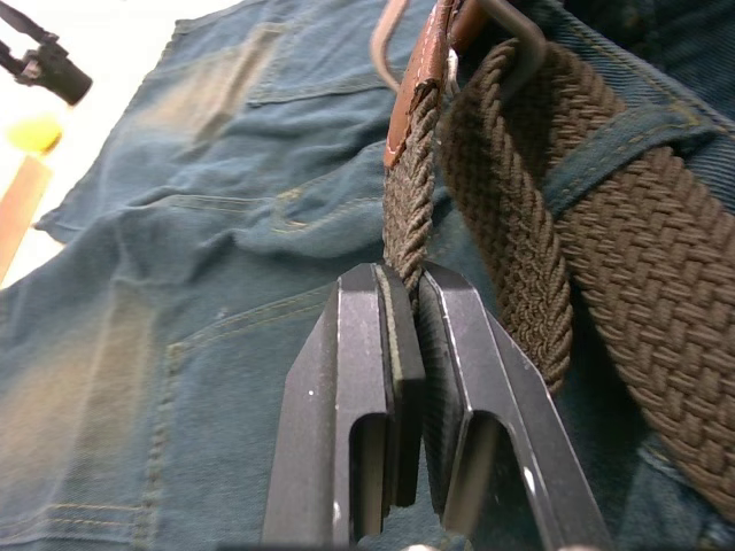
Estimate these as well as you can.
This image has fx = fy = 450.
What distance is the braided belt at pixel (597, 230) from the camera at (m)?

0.118 m

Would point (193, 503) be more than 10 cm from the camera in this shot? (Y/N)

Y

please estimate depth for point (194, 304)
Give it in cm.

24.8 cm

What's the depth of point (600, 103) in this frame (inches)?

4.9 in

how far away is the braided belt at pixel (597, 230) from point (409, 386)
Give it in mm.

83 mm

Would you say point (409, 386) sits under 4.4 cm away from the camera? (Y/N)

N

